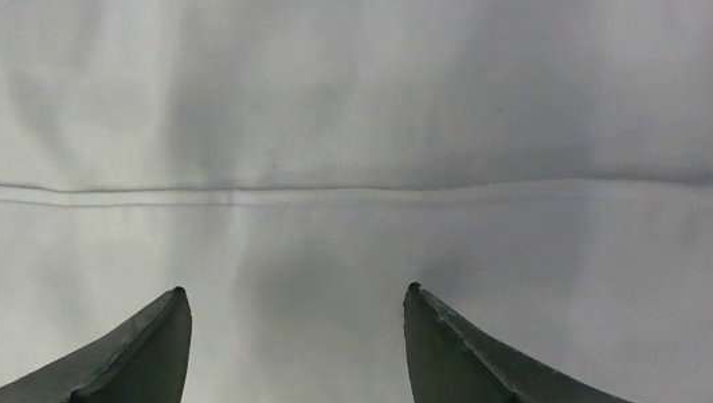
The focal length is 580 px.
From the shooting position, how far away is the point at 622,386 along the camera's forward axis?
0.553ft

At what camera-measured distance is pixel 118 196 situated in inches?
7.34

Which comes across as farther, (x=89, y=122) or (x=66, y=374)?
(x=89, y=122)

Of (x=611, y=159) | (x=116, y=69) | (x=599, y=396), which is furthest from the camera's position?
(x=116, y=69)

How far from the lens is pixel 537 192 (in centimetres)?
16.4

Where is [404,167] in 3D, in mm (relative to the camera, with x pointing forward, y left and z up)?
(169, -13, 10)

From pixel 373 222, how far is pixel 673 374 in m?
0.092

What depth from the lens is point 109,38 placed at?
7.01 inches

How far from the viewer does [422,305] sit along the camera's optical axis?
0.133m

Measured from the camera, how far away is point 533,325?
6.69 inches

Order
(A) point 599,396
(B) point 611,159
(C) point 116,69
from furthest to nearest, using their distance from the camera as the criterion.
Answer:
1. (C) point 116,69
2. (B) point 611,159
3. (A) point 599,396

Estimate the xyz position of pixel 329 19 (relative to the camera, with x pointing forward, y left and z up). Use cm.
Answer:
(16.6, 0.8, 5.1)

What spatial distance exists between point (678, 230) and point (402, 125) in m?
0.077

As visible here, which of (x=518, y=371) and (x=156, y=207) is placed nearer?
(x=518, y=371)

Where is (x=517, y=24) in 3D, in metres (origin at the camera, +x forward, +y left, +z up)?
(0.158, -0.041, 0.046)

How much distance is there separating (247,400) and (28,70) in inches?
5.22

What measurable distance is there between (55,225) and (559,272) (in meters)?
0.164

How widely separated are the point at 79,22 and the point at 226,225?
0.079 metres

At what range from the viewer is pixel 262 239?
180 millimetres

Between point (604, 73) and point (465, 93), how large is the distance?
35 millimetres

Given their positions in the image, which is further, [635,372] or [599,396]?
[635,372]

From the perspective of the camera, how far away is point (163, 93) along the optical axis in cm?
17.8

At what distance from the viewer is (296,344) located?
7.26 inches
